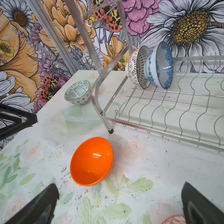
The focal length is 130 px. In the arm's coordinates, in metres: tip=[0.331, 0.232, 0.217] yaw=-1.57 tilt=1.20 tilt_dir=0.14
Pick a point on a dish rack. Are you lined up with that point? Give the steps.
Dish rack: pixel (185, 108)
Where the gripper would land if it went straight down: (151, 216)
Offset right in the picture: about 0.139 m
Offset up in the picture: about 0.234 m
Picture right, in the arm's axes = (cos(yaw), sin(yaw)) = (cos(-1.57), sin(-1.57)) = (0.001, -1.000)
Picture up, in the arm's axes = (-sin(yaw), cos(yaw)) = (1.000, 0.001)
Move = offset right * picture right + offset up * picture up = 0.139 * (0.001, -1.000) + 0.234 * (1.000, 0.001) = (0.234, -0.139) m
Goal = tip + move = (0.331, 0.232) + (0.234, -0.139) = (0.565, 0.093) m
Distance to move = sqrt(0.234^2 + (-0.139)^2) = 0.272 m
Lined up (within 0.02 m)? 0.272 >= 0.02, so no
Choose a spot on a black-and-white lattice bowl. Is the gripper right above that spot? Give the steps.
Black-and-white lattice bowl: pixel (135, 69)
Where the gripper would land if it went straight down: (151, 216)
Offset right in the picture: about 0.022 m (measured in the arm's xy plane; from this camera angle, the point appears left of the landing spot)
Offset up in the picture: about 0.293 m
Picture right, in the arm's axes = (cos(yaw), sin(yaw)) = (cos(-1.57), sin(-1.57)) = (0.001, -1.000)
Picture up, in the arm's axes = (-sin(yaw), cos(yaw)) = (1.000, 0.001)
Move = offset right * picture right + offset up * picture up = 0.022 * (0.001, -1.000) + 0.293 * (1.000, 0.001) = (0.293, -0.022) m
Goal = tip + move = (0.331, 0.232) + (0.293, -0.022) = (0.624, 0.210) m
Distance to move = sqrt(0.293^2 + (-0.022)^2) = 0.294 m
Lined up (within 0.02 m)? 0.294 >= 0.02, so no
